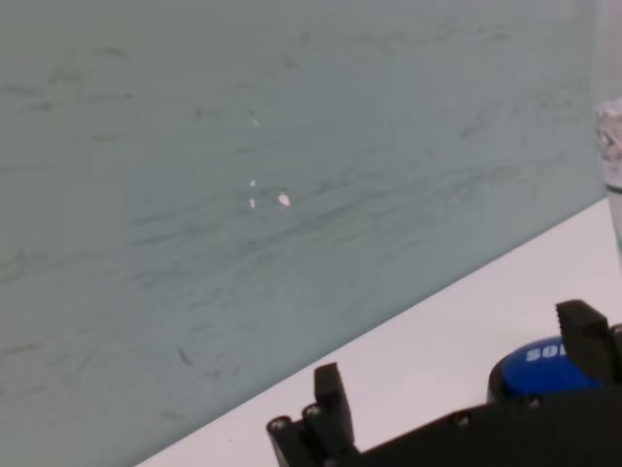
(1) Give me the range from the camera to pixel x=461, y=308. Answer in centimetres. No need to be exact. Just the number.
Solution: 47
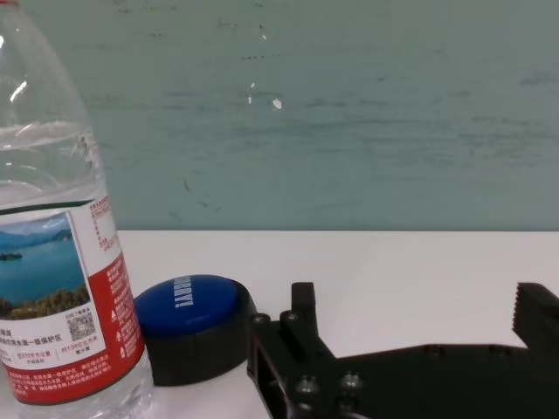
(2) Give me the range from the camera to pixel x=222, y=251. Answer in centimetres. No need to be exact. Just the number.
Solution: 49
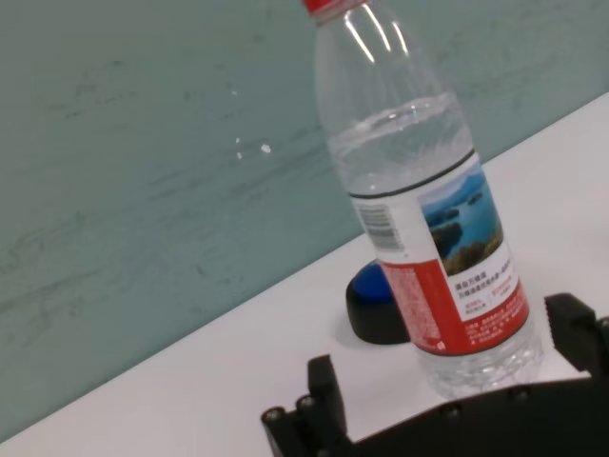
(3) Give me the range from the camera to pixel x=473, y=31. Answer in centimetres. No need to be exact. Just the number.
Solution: 61
